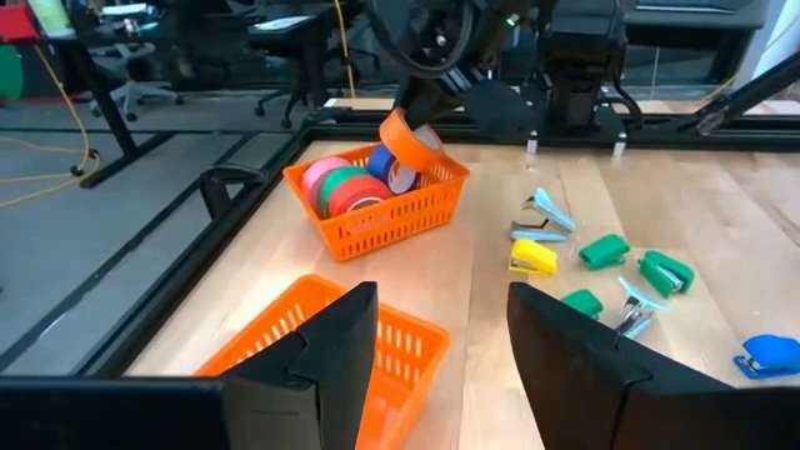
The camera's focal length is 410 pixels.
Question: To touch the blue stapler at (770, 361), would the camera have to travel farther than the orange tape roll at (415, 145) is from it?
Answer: no

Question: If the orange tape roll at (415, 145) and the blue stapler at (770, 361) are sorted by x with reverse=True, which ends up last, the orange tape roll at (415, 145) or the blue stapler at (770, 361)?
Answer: the orange tape roll

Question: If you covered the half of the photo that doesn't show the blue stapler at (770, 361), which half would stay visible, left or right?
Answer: right

